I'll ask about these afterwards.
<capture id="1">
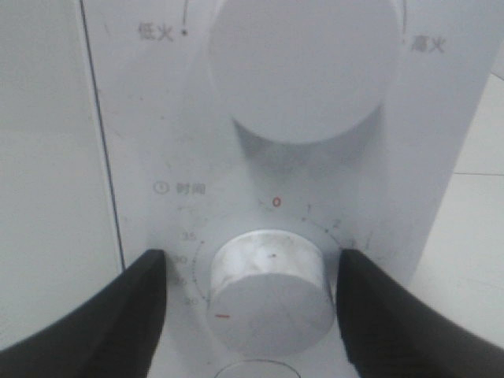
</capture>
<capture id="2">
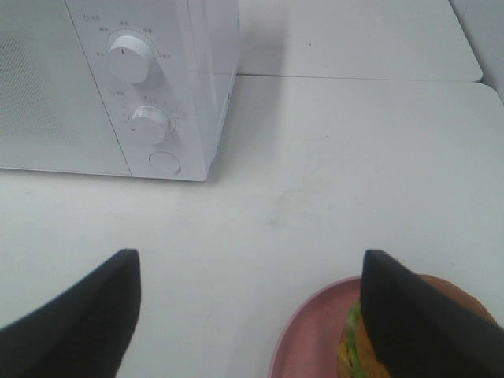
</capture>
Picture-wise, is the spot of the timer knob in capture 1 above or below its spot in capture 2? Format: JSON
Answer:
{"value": "below"}
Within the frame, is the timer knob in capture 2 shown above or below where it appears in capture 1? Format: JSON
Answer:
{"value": "above"}
